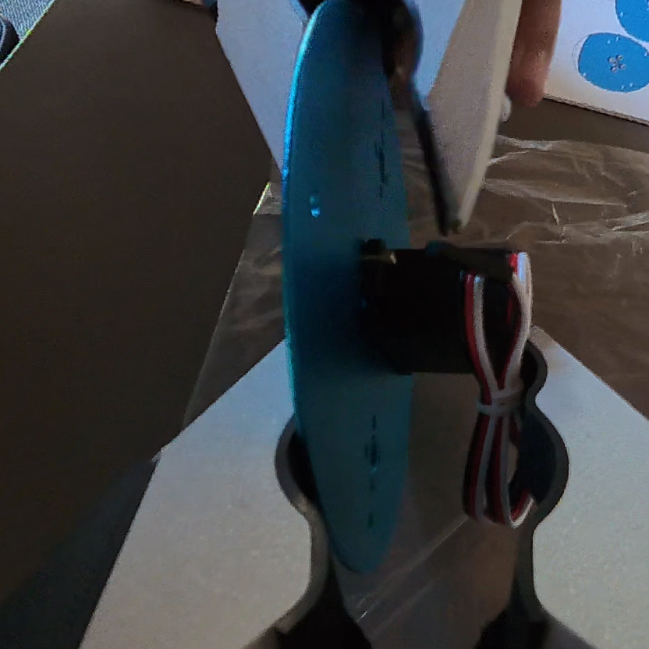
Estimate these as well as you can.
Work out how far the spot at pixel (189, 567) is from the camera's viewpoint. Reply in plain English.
The camera is 78 millimeters from the spot at pixel (189, 567).
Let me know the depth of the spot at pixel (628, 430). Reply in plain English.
Around 91 millimeters.
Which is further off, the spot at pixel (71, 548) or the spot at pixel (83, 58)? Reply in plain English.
Farther: the spot at pixel (83, 58)
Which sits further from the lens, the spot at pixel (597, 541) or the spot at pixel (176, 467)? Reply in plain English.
I think the spot at pixel (176, 467).
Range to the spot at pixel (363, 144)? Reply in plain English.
Its depth is about 126 millimeters.
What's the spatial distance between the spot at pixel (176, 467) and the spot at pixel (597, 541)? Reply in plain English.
roughly 60 millimeters
